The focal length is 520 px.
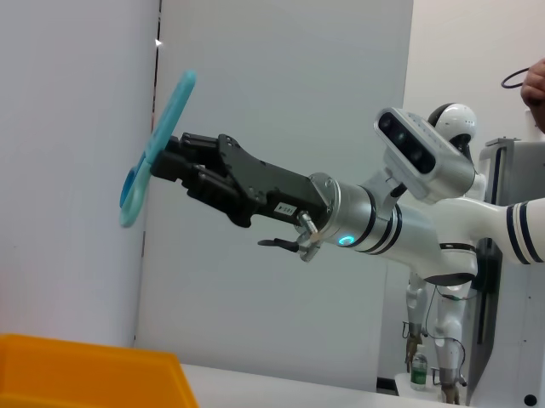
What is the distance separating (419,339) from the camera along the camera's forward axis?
219.5 centimetres

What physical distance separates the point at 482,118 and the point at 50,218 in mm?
2112

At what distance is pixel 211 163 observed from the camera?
0.428 meters

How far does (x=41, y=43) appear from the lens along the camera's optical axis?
0.550 m

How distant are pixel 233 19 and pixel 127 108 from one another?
218mm

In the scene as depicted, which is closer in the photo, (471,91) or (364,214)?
(364,214)

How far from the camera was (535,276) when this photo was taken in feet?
6.010

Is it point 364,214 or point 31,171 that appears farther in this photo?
point 31,171

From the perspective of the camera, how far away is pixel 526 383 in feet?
6.139

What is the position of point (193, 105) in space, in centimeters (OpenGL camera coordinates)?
(-11.6, 15.9, -82.1)

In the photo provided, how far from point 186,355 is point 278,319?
0.164 meters

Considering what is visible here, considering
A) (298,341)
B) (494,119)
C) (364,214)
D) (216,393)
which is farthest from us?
(494,119)

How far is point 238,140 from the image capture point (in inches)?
31.89

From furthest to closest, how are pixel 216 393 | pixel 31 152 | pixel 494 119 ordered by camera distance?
pixel 494 119 > pixel 216 393 > pixel 31 152

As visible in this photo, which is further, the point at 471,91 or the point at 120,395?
the point at 471,91

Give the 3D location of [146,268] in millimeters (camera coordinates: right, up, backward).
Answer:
(-197, -101, -846)

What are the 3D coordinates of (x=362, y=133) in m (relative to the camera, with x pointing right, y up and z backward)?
(0.143, 0.110, -0.778)

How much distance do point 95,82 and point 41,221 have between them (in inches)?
7.63

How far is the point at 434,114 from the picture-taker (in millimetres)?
2044

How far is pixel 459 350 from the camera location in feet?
5.653

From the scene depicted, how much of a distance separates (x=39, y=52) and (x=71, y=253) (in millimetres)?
240

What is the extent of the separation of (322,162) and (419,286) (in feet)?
5.240

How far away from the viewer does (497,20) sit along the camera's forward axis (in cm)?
226.1
